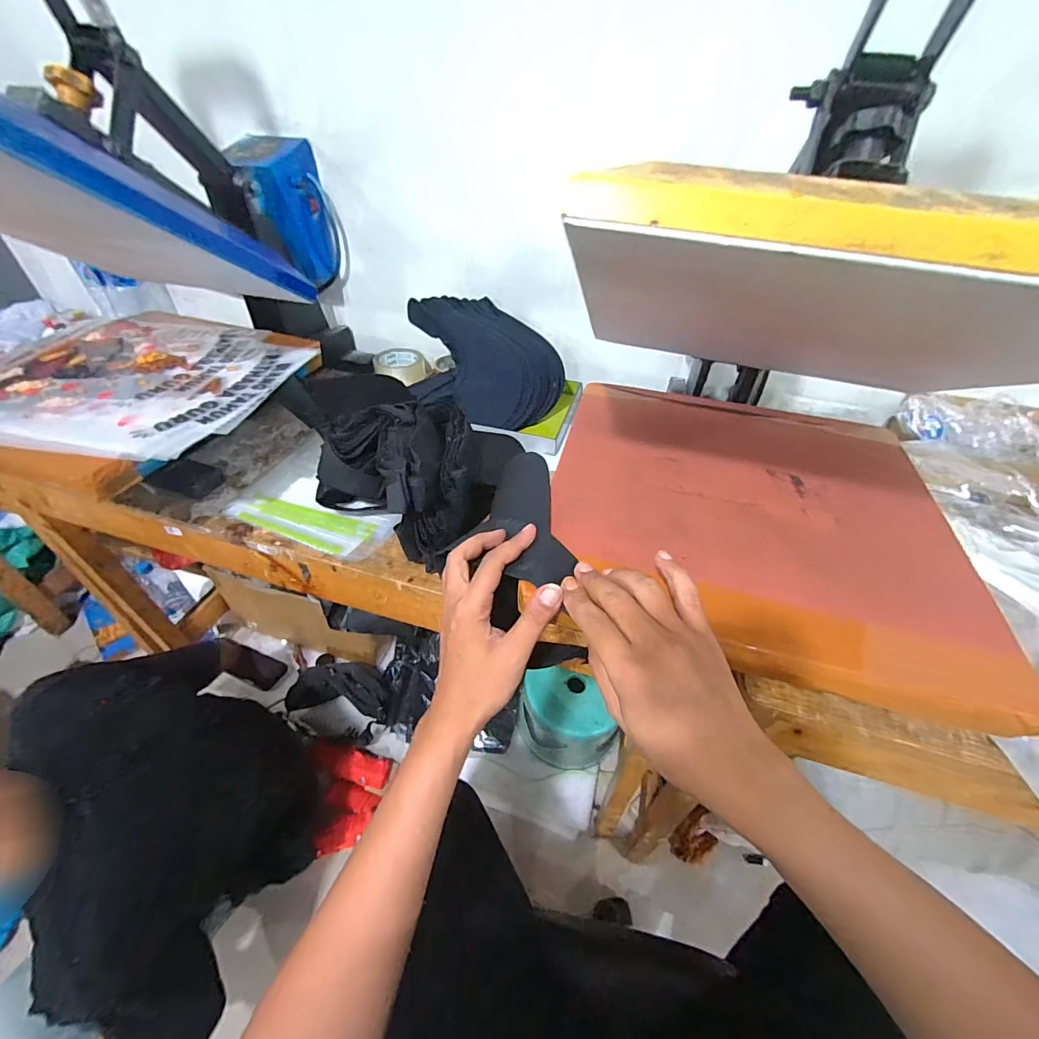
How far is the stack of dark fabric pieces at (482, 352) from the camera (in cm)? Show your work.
Endpoints: (410, 387), (564, 386)
Physical span ≈ 26.9 cm
Apparent span = √((564 − 410)² + (387 − 386)²) = 154 px
Focal length ≈ 450 px
Distance from the camera = focal length × physical span ÷ apparent span = 450 × 26.9 ÷ 154 = 78.6 cm
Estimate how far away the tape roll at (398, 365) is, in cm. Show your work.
Endpoints: (376, 354), (428, 376)
Physical span ≈ 11.7 cm
Apparent span = √((428 − 376)² + (376 − 354)²) = 56 px
Distance from the camera = focal length × physical span ÷ apparent span = 450 × 11.7 ÷ 56 = 94.0 cm
